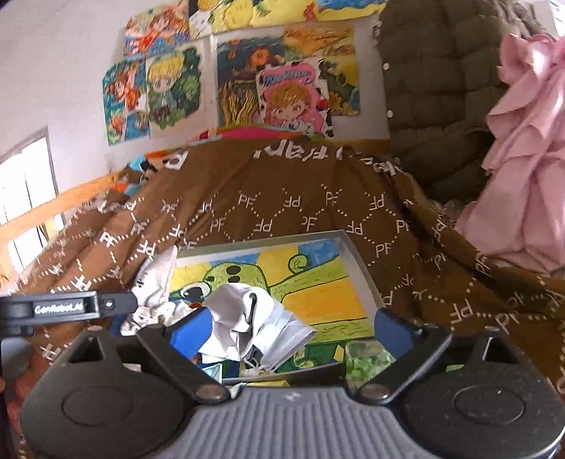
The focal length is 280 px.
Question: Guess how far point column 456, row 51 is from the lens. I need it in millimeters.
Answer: 443 millimeters

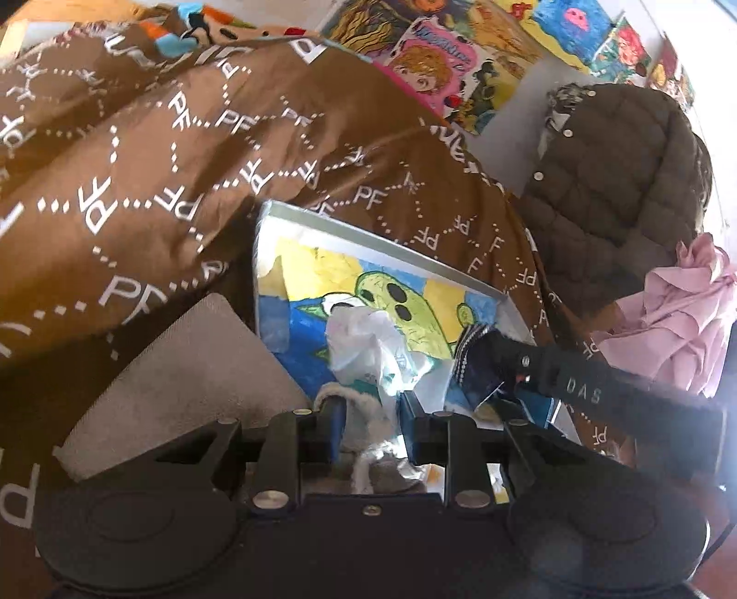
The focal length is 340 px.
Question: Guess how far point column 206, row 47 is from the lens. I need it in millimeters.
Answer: 337 millimeters

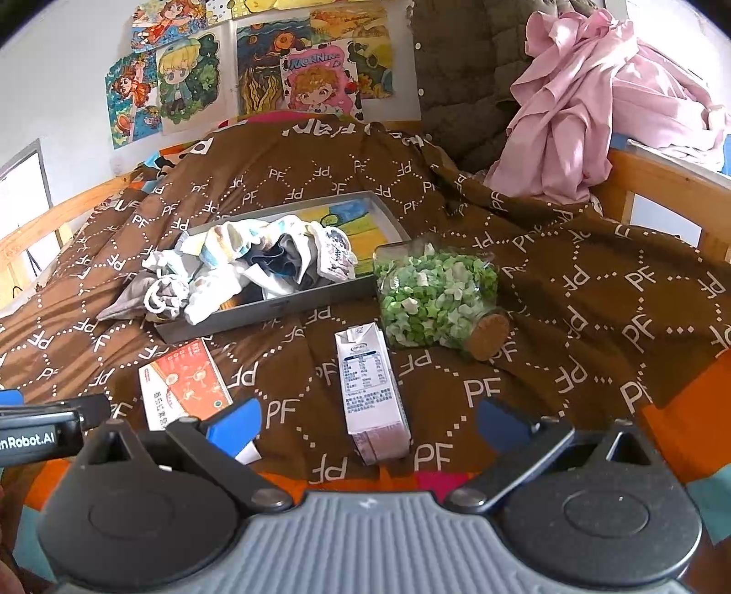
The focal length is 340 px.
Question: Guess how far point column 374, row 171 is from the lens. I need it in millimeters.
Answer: 636 millimeters

